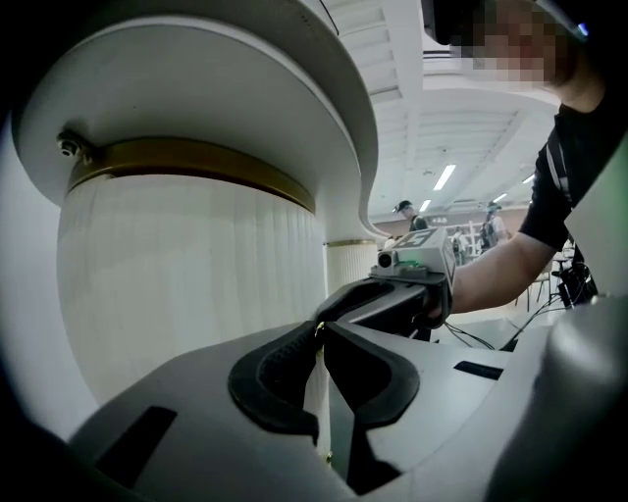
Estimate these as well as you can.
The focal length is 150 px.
depth from camera for the point at (x=390, y=180)
I need it in cm. A rough figure will do. Don't use digits. -> Three hundred forty-three centimetres.
What is the distance between the camera and the point at (x=412, y=132), in cm? A rough figure will do. Don't use digits. -> One hundred seventy-nine centimetres.
Can you tell how far the point at (x=439, y=315) is from the camera, in cm? A rough figure will do. Don't use digits. -> Thirteen centimetres.
